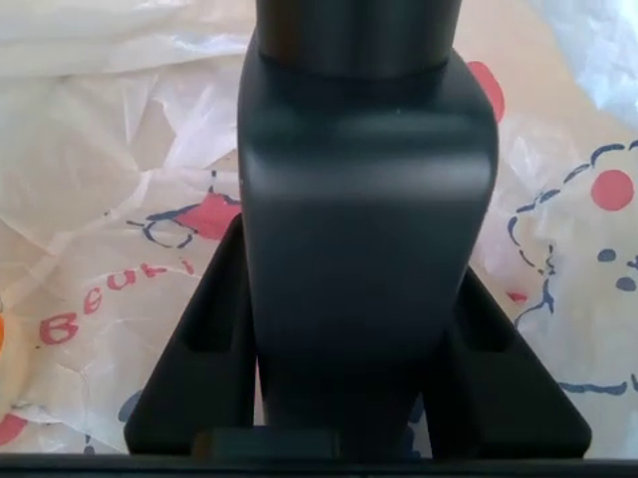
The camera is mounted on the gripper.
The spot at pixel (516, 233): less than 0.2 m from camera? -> Yes
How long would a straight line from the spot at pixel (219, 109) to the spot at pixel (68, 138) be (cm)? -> 7 cm
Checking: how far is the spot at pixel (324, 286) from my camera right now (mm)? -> 67 mm
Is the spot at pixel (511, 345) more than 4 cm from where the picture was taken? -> Yes
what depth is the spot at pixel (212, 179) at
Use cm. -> 21 cm
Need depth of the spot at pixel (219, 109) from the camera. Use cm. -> 22 cm
